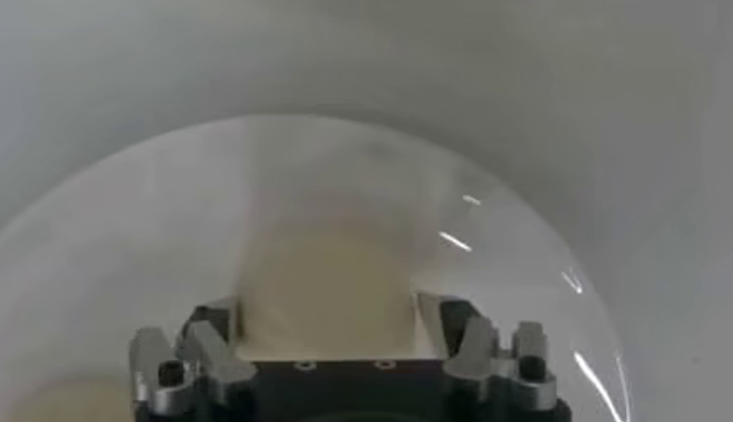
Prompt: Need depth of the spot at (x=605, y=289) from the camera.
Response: about 27.9 cm

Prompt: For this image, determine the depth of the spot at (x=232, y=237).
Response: about 22.3 cm

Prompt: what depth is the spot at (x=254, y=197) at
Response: about 21.8 cm

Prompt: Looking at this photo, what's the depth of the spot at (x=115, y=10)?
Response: about 21.2 cm

